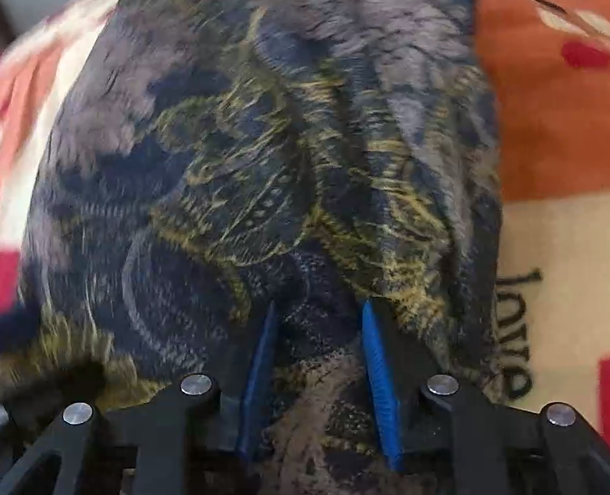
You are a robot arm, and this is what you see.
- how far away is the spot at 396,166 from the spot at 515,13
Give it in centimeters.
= 17
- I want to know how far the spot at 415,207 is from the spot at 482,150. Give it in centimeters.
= 3
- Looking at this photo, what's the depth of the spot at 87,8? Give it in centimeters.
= 38
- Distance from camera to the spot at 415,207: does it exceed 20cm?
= no
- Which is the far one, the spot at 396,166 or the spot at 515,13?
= spot at 515,13
